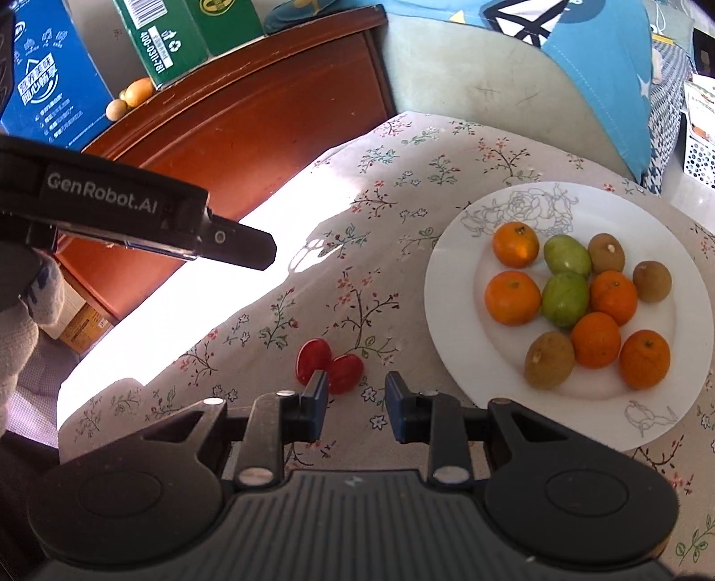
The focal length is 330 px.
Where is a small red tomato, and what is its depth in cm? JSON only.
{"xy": [313, 355], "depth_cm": 19.9}
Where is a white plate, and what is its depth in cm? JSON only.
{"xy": [482, 354], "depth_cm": 17.1}
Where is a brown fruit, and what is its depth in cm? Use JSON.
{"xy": [607, 253], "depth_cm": 15.7}
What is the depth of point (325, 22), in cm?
26.4
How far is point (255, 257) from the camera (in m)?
0.12
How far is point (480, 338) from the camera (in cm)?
17.8
